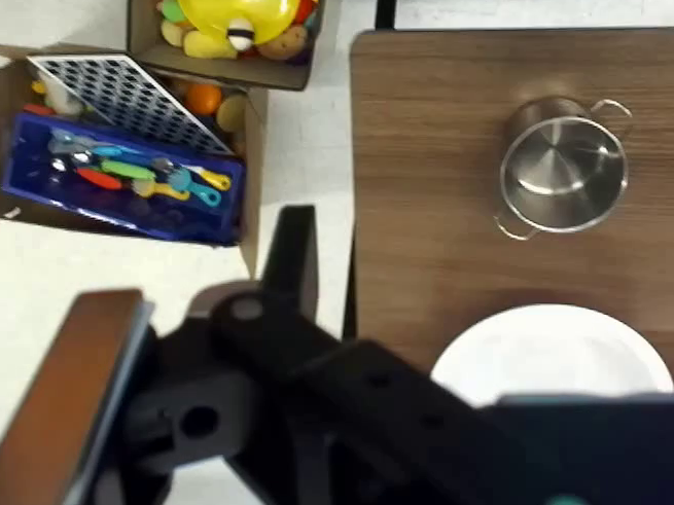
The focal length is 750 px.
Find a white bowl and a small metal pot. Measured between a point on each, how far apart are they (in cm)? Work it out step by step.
White bowl: pixel (553, 347), depth ≈ 68.6 cm
Small metal pot: pixel (565, 173), depth ≈ 65.3 cm
Offset across the image ≈ 15.9 cm
Depth offset = 68.6 − 65.3 = 3.3 cm
Distance = √(offset across the image² + depth offset²) = √(15.9² + 3.3²) = 16.2 cm
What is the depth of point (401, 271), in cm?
71.3
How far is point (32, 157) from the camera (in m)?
1.407
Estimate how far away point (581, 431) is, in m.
0.090
